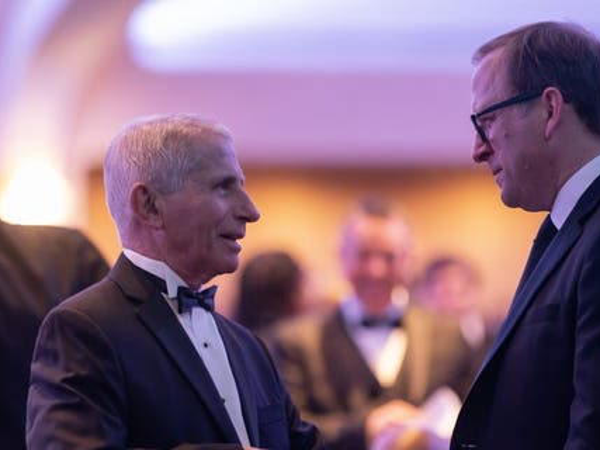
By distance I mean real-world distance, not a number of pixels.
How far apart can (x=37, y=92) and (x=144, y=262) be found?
829cm

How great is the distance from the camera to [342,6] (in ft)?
40.5

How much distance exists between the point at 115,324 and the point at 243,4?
988cm

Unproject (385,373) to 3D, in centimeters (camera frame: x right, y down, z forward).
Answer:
(31, 53, 503)

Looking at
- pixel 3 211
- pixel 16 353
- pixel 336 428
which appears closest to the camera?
pixel 16 353

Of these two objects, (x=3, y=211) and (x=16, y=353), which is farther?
(x=3, y=211)

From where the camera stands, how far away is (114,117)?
1233 centimetres

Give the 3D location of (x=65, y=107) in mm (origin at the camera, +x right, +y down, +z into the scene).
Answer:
(-1854, -928, 11083)

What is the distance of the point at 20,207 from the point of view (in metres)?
10.9

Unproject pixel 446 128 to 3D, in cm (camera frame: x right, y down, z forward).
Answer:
(131, -87, 1252)

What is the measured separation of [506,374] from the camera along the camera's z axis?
271 cm

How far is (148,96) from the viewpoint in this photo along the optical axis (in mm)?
12398

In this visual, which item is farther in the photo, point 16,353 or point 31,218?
point 31,218

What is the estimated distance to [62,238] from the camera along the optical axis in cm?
394

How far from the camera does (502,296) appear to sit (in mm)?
13672

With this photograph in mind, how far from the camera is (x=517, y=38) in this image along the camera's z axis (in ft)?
9.09

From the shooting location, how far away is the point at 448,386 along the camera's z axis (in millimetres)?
4902

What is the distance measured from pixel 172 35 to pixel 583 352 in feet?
33.8

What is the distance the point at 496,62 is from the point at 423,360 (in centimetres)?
231

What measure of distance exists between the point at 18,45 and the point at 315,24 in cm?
281

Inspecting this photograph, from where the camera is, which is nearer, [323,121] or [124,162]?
[124,162]

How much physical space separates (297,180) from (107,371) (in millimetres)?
11006

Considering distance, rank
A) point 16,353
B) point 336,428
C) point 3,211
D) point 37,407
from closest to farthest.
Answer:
point 37,407
point 16,353
point 336,428
point 3,211
